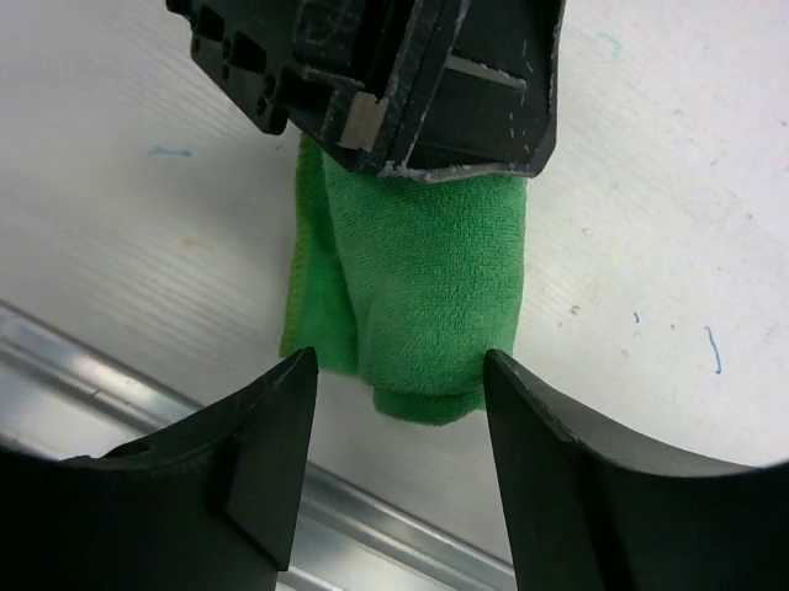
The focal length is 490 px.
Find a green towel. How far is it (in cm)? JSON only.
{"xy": [407, 273], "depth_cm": 15.1}
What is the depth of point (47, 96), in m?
0.185
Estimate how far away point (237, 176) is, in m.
0.196
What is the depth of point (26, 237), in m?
0.186
